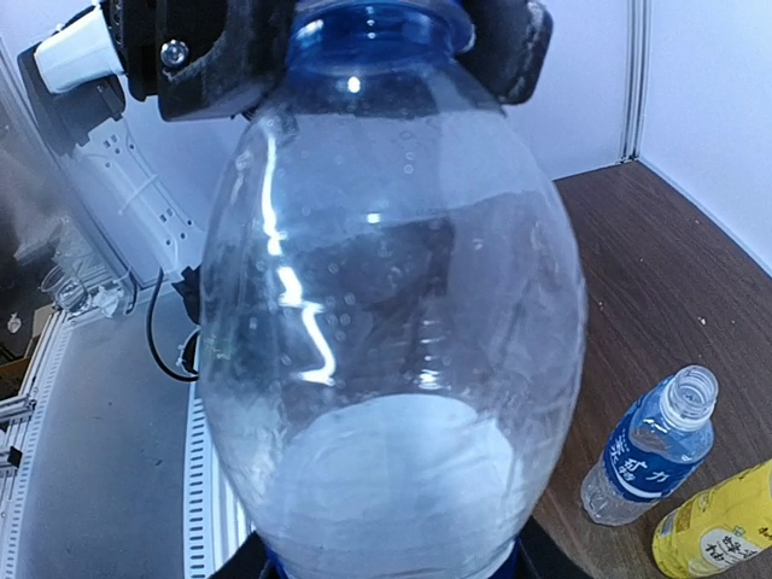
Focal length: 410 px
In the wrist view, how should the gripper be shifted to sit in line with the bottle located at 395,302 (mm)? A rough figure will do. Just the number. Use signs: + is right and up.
(-1, 65)

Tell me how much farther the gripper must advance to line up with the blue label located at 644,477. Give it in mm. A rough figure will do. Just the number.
72

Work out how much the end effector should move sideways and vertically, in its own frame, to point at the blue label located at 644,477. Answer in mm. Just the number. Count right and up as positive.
(151, -98)

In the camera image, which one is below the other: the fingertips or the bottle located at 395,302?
the fingertips

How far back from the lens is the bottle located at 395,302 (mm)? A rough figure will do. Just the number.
51

